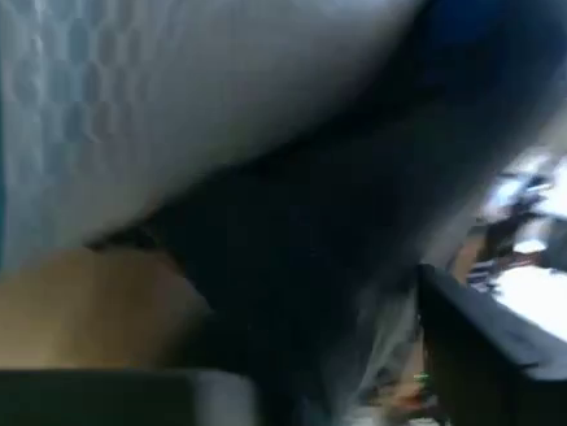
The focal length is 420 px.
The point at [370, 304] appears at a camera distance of 0.098 meters.
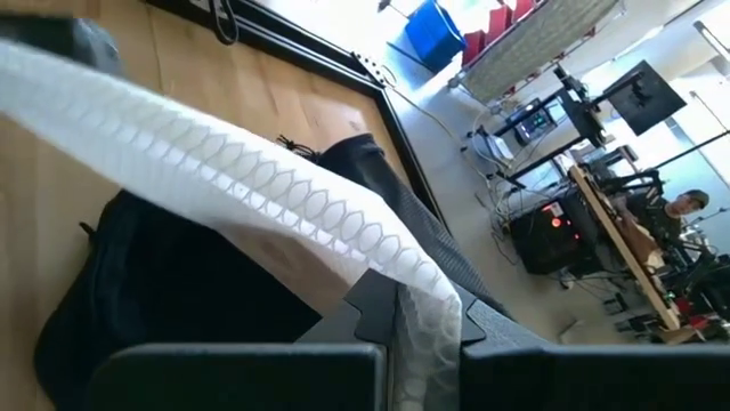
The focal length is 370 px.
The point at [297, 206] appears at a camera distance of 0.085 meters.
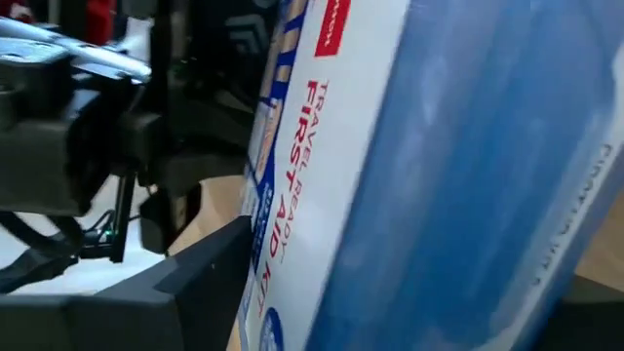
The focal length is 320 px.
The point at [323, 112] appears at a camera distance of 0.072 meters.
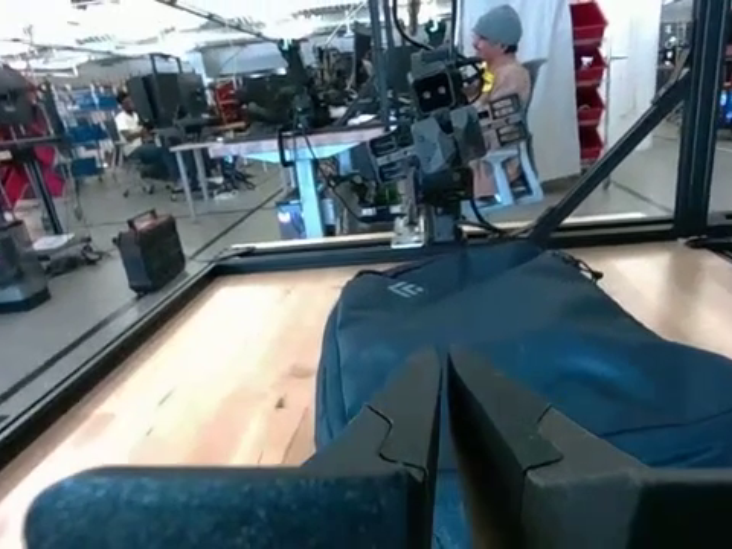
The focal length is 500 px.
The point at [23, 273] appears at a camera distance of 3.527 meters.
